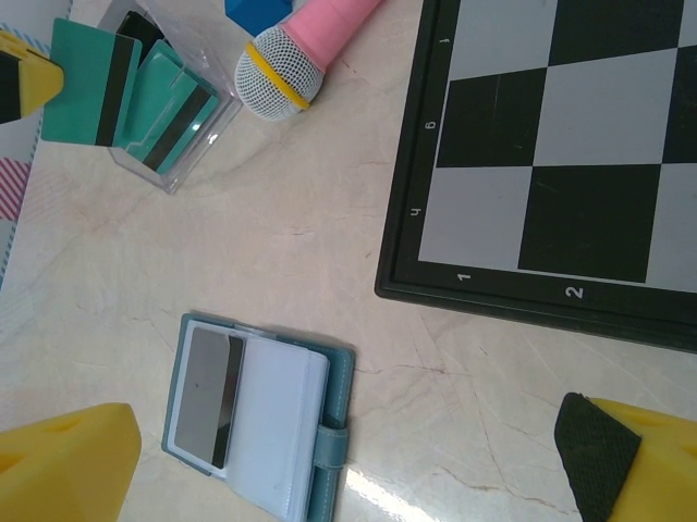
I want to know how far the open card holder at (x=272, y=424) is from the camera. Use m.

Approx. 0.251 m.

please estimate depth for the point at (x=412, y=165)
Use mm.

Approx. 191 mm.

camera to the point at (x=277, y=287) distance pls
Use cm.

Approx. 28.3 cm.

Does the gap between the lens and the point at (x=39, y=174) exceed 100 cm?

No.

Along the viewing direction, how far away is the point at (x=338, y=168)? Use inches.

Approx. 10.6 in.

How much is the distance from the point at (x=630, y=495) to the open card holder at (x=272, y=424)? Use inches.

Approx. 8.2 in.

